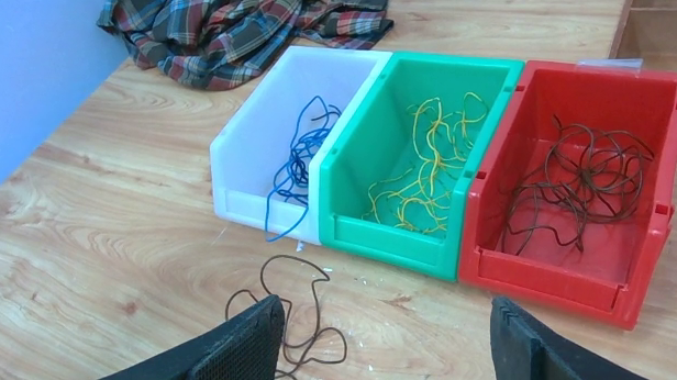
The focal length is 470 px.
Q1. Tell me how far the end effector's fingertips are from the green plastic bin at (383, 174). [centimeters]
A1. ~29.9 centimetres

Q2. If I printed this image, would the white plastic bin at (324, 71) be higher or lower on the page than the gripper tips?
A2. Higher

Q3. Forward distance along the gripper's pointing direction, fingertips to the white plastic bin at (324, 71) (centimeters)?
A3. ~35.3 centimetres

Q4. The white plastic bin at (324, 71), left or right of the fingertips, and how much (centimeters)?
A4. Left: 7.6 centimetres

